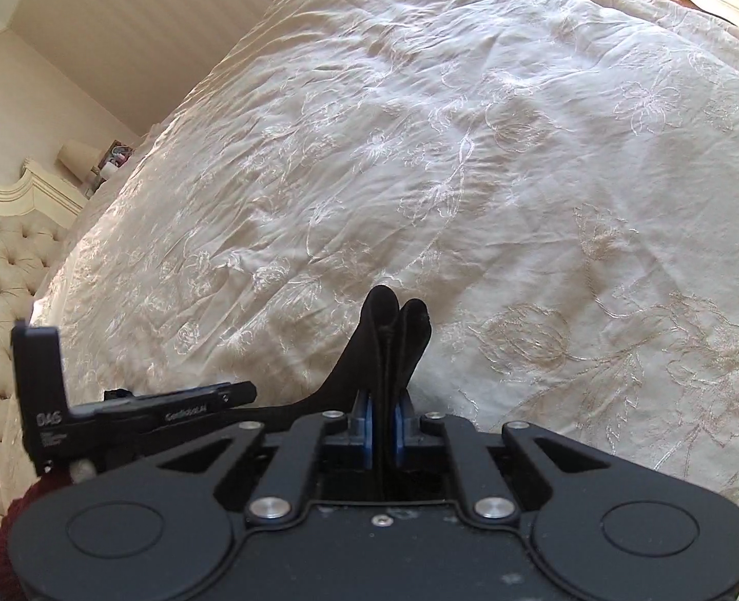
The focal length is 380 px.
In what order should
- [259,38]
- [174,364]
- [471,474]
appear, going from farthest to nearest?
[259,38] > [174,364] > [471,474]

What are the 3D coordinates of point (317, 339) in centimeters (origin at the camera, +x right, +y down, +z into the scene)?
(-4.4, 3.3, 31.9)

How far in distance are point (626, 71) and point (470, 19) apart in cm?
30.9

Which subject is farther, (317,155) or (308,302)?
(317,155)

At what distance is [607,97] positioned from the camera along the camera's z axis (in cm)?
25.3

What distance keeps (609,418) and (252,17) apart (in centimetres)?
224.3

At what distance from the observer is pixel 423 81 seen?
421 mm

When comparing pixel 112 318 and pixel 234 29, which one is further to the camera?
pixel 234 29

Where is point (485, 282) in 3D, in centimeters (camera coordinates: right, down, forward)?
(8.0, -1.2, 25.3)

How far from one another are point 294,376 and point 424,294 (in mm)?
134

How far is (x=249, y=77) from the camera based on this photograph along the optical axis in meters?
0.878

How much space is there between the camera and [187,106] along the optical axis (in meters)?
1.154

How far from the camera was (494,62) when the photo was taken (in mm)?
367

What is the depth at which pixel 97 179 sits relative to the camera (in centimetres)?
162.5

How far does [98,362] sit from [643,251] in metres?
0.842

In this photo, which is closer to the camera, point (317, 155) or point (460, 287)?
point (460, 287)

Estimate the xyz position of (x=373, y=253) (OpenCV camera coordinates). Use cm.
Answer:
(0.4, -3.9, 31.7)

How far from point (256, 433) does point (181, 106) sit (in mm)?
1538

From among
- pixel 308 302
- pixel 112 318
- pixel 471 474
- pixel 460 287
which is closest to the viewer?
pixel 471 474

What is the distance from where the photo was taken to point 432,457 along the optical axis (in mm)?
90

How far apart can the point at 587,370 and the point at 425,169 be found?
22.7 centimetres

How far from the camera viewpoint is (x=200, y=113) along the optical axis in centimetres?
100.5

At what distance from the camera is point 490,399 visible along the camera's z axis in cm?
21.4
